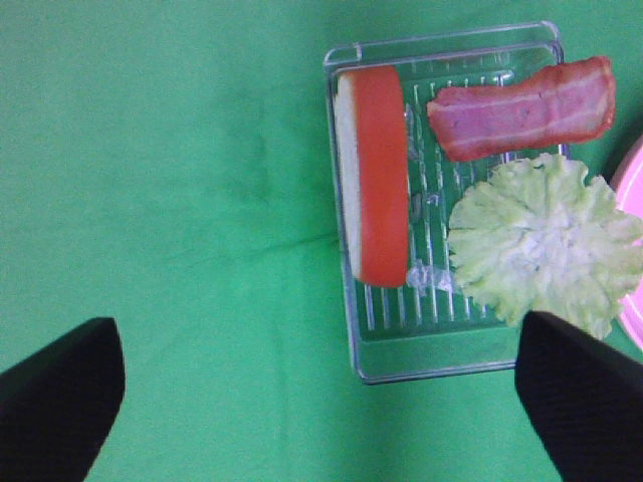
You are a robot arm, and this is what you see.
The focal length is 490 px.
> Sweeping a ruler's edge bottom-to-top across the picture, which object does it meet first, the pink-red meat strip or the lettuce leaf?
The lettuce leaf.
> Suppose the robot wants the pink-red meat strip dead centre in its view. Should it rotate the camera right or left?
Right.
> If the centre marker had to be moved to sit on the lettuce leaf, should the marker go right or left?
Right.
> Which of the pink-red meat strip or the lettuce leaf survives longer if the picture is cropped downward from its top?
The lettuce leaf.
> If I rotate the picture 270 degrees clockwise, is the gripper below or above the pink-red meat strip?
Below.
